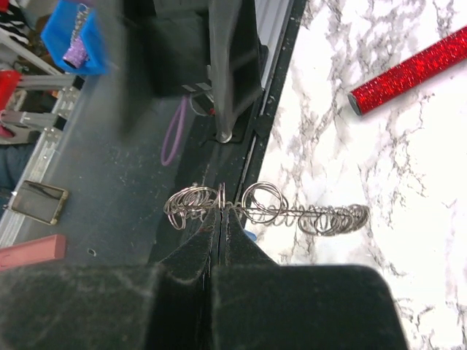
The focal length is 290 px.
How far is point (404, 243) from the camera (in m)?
0.347
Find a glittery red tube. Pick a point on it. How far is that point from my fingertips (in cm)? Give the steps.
Where the fingertips would meet: pixel (223, 214), depth ≈ 14.9 cm
Glittery red tube: pixel (448, 51), depth ≈ 36.8 cm
Ahead = object depth − fingertip depth = 36.8 − 14.9 = 21.9 cm
Right of the fingertips ≈ 28.3 cm
Down from the fingertips ≈ -18.2 cm
Straight-line distance = √(ahead² + right² + down²) = √(21.9² + 28.3² + (-18.2)²) = 40.1 cm
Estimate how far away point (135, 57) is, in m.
0.156
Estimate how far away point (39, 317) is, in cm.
3.1
